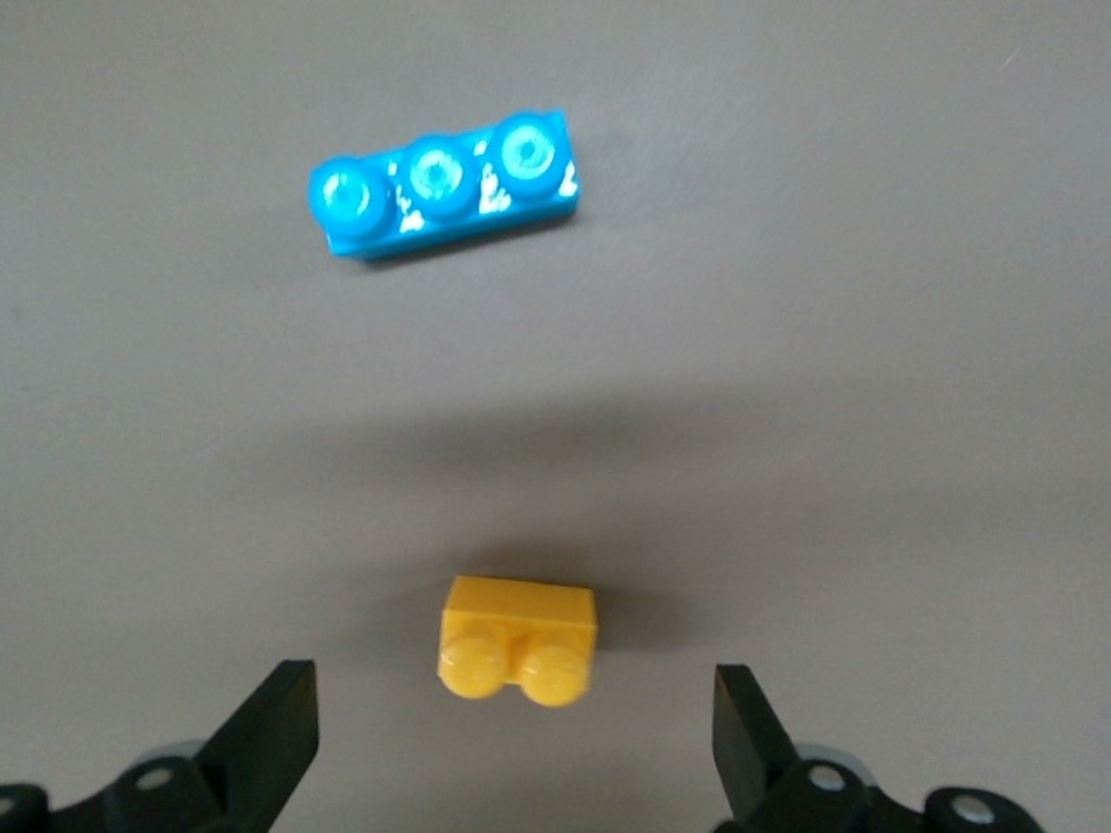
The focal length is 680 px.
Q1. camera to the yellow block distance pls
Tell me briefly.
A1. Its depth is about 0.274 metres.

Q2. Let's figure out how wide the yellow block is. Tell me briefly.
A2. Just about 0.044 metres.

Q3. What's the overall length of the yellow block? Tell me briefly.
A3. 0.063 metres.

